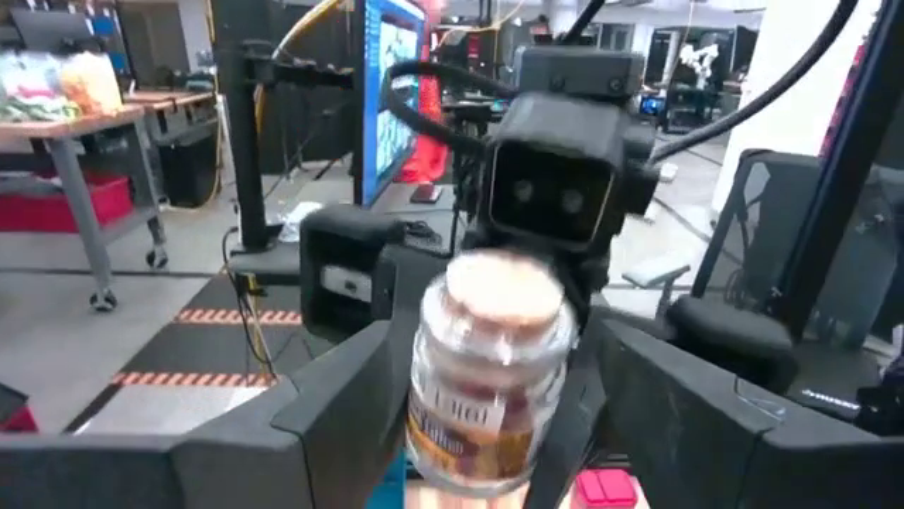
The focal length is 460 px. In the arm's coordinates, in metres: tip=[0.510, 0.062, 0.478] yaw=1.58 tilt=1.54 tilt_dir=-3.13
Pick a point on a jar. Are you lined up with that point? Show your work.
Jar: pixel (486, 375)
Going straight down, the gripper lands at: (498, 338)
Error right in the image ~ -0.003 m
Error up in the image ~ -0.015 m
Image right, in the arm's axes = (cos(yaw), sin(yaw)) = (cos(1.58), sin(1.58)) = (-0.009, 1.000)
Image up, in the arm's axes = (-sin(yaw), cos(yaw)) = (-1.000, -0.009)
Move = error right * image right + error up * image up = -0.003 * (-0.009, 1.000) + (-0.015) * (-1.000, -0.009) = (0.015, -0.003) m
Goal = tip + move = (0.510, 0.062) + (0.015, -0.003) = (0.525, 0.059) m
Length of the move = sqrt(0.015**2 + (-0.003)**2) = 0.015 m
Lined up (within 0.02 m)? 0.015 < 0.02, so yes
